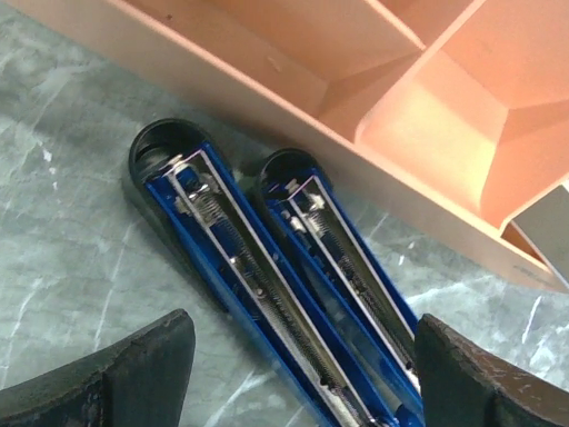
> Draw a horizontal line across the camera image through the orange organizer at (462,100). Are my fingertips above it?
No.
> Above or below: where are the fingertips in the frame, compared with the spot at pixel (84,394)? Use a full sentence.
The fingertips appear above the spot at pixel (84,394) in the frame.
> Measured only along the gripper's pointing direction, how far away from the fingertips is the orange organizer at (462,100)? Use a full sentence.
Along where the gripper points, the separation between its tips and the orange organizer at (462,100) is 9.5 cm.
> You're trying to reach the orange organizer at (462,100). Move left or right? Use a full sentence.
To line up with the orange organizer at (462,100), the gripper must shift right.
